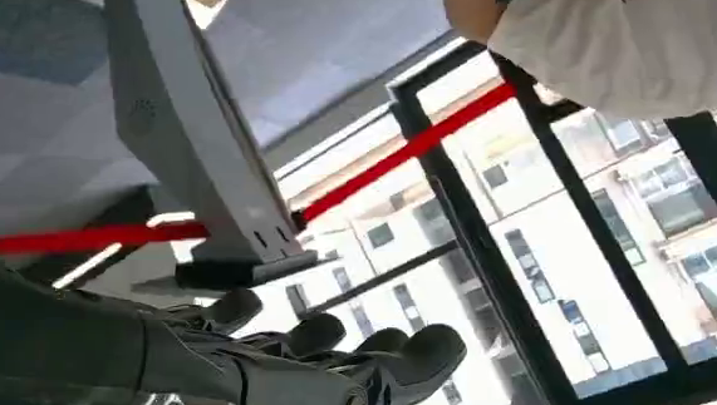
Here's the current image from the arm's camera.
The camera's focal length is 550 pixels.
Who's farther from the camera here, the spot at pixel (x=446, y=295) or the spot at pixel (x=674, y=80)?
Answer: the spot at pixel (x=446, y=295)
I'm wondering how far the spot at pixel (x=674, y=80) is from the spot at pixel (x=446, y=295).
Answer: 2.89 m
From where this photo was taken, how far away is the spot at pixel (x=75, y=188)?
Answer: 2.71 m
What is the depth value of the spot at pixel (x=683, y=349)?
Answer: 3.08 m
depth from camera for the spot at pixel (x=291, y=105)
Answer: 3.20 m
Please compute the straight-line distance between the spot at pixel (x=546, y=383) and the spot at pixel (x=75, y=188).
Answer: 2.85 m
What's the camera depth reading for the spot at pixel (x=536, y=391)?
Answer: 3.33 m
